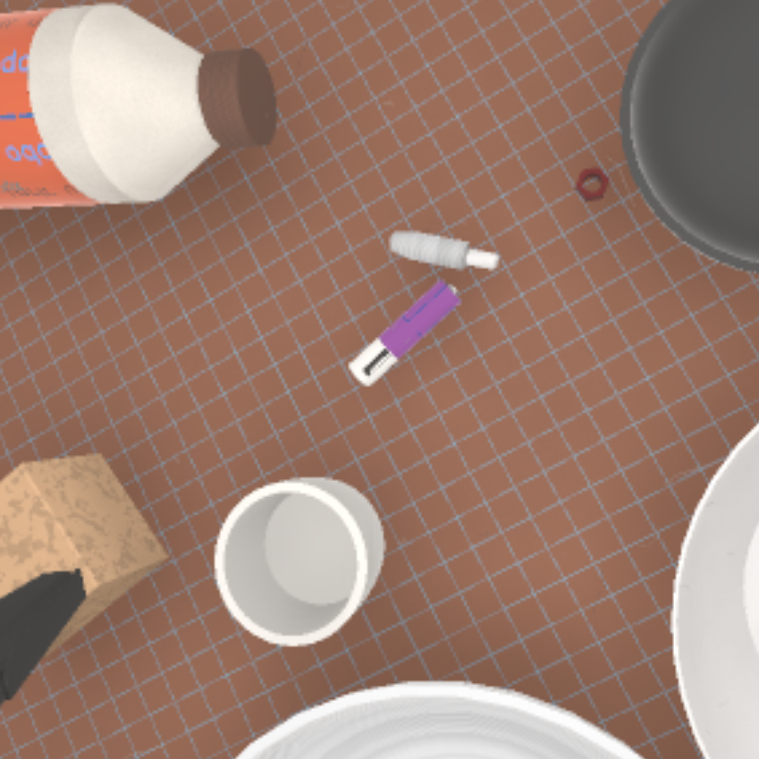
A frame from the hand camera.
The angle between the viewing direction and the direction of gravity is 15 deg.
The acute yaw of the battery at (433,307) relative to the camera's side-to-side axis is 41 deg.
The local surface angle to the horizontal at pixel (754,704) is 50 deg.
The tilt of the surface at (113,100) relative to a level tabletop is 38 deg.
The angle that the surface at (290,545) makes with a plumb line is 90 deg.
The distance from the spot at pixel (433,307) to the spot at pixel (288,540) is 4 in.
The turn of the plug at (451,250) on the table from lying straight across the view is 14 deg.
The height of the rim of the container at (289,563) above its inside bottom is 1 in.
